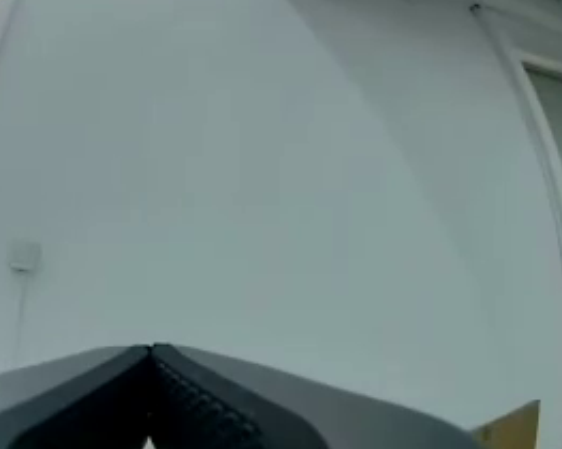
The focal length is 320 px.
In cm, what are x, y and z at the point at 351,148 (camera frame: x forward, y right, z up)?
(101.2, 22.0, 22.4)

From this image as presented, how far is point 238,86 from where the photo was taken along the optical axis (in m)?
0.966

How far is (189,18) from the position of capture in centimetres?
99.2

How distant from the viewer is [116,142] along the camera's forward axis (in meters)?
0.823

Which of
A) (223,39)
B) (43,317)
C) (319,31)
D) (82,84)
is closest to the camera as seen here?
(43,317)

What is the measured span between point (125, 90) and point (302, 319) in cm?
84.8

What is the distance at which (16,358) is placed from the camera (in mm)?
623

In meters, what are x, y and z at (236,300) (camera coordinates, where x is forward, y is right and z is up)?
(0.821, -0.106, -0.193)

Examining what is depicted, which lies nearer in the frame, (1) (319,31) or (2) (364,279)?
(2) (364,279)

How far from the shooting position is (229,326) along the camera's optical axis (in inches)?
31.60

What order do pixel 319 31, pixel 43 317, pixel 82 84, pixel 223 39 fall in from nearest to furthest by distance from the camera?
pixel 43 317 < pixel 82 84 < pixel 223 39 < pixel 319 31

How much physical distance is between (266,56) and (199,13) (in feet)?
1.002

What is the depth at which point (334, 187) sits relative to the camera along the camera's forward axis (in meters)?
0.964

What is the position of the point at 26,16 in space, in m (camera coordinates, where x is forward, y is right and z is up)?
(0.832, -0.941, 0.844)

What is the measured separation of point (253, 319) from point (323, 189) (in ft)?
1.336

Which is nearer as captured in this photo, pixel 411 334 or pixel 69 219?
pixel 69 219

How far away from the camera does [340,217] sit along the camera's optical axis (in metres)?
0.948

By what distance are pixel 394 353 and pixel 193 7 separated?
1.294m

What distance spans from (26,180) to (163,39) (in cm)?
67.1

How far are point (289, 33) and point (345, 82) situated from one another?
266 millimetres

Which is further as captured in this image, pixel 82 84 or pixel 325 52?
pixel 325 52

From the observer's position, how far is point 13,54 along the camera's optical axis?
2.577 ft

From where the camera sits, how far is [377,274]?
93.9 cm
